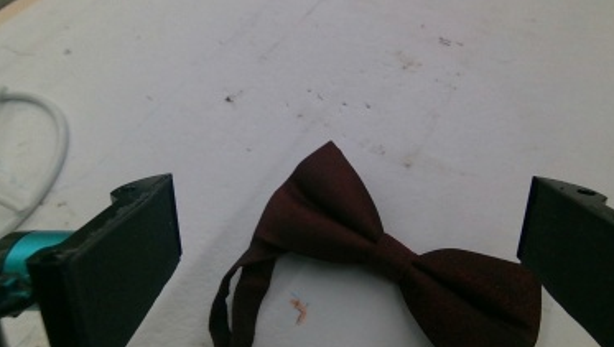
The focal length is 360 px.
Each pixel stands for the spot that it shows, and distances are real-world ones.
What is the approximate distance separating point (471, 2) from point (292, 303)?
23.6 centimetres

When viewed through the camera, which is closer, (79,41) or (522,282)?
(522,282)

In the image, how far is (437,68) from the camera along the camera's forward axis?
0.223 m

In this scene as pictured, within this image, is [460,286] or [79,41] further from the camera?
[79,41]

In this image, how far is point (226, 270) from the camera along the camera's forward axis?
174 mm

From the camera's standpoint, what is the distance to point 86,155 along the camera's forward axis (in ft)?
0.735

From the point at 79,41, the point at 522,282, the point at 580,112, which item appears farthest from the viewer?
the point at 79,41

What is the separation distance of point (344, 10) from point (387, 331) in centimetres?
21.8

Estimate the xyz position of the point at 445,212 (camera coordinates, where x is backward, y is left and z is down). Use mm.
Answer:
(-174, -68, 19)

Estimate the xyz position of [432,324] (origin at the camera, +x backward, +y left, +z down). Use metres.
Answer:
(-0.140, -0.049, 0.059)

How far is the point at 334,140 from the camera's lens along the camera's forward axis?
204 mm

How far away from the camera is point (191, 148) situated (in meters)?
0.215

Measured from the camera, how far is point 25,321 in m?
0.174

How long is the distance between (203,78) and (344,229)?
0.155 metres

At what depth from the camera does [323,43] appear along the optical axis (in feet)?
0.810

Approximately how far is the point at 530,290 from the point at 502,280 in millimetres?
11

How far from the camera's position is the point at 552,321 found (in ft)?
0.474
